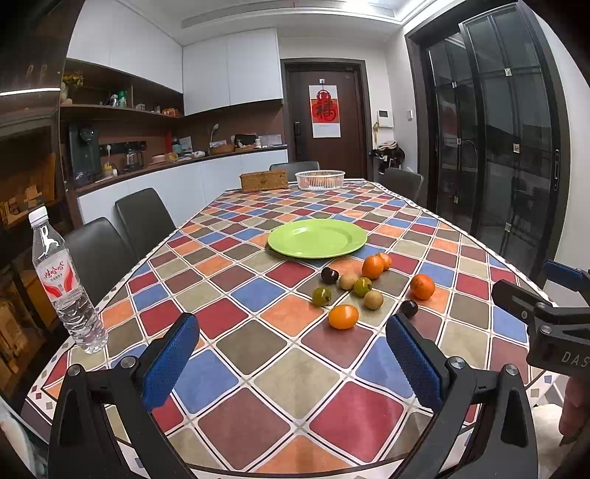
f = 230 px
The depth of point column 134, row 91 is 116.4 centimeters.
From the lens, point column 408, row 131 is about 184.8 centimeters away.
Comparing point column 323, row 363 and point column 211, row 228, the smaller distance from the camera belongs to point column 323, row 363.
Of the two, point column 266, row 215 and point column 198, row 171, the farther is point column 198, row 171.
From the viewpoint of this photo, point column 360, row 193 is 95.1 centimeters away.
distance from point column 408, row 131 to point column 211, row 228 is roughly 217.1 centimeters
